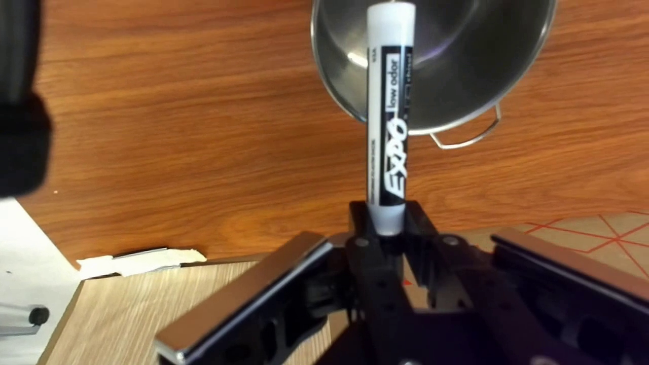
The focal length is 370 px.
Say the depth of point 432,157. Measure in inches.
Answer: Around 10.6 in.
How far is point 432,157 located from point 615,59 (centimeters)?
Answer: Around 12.2 cm.
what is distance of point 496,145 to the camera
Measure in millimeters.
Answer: Around 265 mm.
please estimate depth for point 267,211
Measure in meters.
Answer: Around 0.295 m.
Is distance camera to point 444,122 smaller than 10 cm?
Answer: No.
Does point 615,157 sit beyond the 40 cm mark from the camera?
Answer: No.
